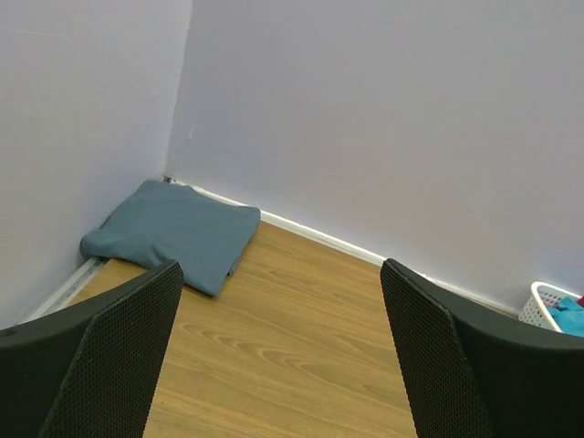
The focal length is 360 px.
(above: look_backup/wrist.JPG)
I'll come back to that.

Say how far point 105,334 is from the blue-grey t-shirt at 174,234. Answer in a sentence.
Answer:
They're about 517 mm apart.
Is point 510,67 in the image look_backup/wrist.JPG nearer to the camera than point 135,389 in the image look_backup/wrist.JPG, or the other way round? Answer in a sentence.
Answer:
Point 135,389 in the image look_backup/wrist.JPG sits closer.
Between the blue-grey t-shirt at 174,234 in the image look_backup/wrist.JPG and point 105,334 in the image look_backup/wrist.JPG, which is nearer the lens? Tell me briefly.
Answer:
Should be point 105,334 in the image look_backup/wrist.JPG.
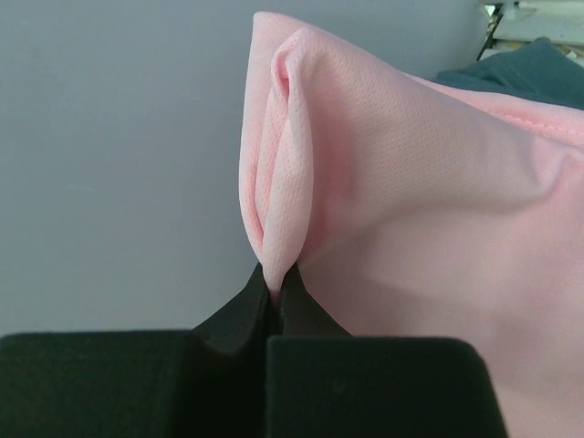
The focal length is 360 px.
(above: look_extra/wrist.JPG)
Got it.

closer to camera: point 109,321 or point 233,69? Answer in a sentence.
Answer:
I'd say point 233,69.
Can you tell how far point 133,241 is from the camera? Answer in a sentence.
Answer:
It's 187 mm away.
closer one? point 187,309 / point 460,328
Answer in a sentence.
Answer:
Point 460,328 is nearer.
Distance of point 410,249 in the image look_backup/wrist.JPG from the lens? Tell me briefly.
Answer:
776 mm or so.
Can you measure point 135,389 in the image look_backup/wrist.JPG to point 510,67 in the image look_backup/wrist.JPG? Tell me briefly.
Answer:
Looks like 693 mm.
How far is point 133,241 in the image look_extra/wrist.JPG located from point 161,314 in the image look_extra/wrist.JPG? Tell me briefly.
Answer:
Around 56 mm.
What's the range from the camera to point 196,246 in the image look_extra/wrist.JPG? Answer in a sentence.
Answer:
The depth is 209 mm.
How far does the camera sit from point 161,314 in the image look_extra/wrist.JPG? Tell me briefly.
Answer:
About 218 mm from the camera.
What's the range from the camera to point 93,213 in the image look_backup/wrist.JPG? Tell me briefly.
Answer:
Roughly 545 mm.
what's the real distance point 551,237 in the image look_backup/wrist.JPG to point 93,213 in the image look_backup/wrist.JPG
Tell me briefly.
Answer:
About 858 mm apart.
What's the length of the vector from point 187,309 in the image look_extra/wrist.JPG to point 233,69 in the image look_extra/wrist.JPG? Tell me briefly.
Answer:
Around 146 mm, point to point.
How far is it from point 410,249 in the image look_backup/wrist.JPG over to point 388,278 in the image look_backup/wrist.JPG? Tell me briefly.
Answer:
approx 670 mm
